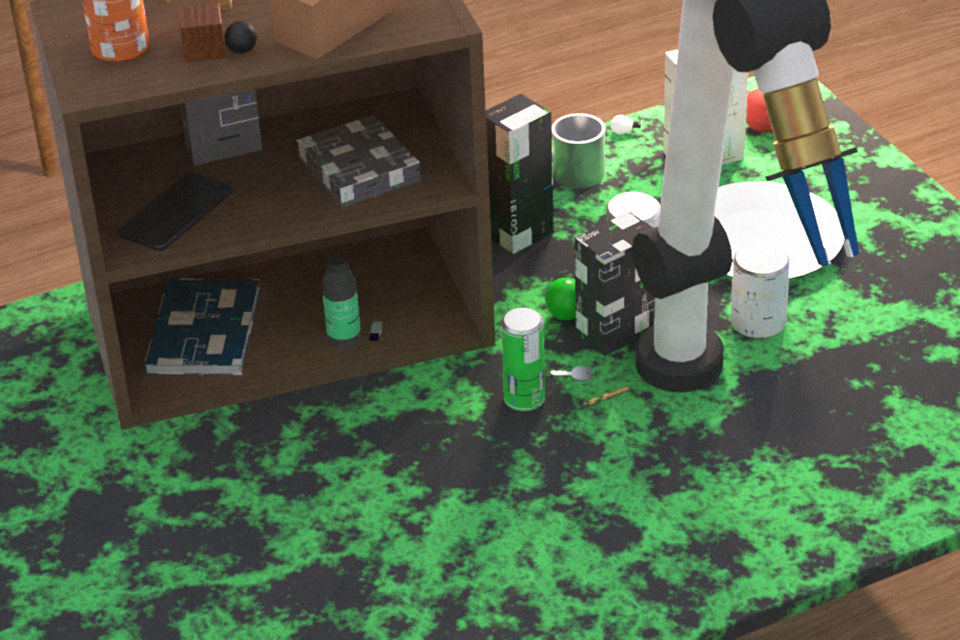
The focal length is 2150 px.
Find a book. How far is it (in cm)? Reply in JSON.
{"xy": [203, 327], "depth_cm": 287.3}
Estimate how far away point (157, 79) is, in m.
2.518
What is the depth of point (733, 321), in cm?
287.1
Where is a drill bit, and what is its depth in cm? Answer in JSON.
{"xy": [607, 395], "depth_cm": 277.6}
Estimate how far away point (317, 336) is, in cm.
287.5
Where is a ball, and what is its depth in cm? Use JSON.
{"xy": [561, 299], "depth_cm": 287.3}
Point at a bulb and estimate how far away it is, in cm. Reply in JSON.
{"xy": [624, 124], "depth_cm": 323.8}
